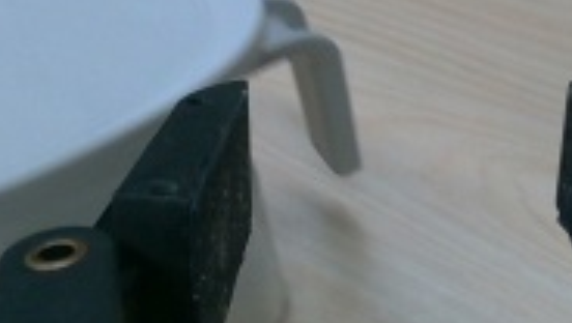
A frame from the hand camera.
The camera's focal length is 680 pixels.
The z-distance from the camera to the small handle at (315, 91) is 0.189 metres.
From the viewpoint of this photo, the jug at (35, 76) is 0.138 metres away.
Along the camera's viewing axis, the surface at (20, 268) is 0.068 metres out.
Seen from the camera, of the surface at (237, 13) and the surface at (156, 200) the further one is the surface at (237, 13).
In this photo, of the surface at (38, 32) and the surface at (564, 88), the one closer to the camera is the surface at (38, 32).
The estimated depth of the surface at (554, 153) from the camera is 0.245 metres.
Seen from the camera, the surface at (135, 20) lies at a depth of 0.144 metres.
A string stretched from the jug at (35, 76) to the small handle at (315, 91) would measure 0.077 metres.
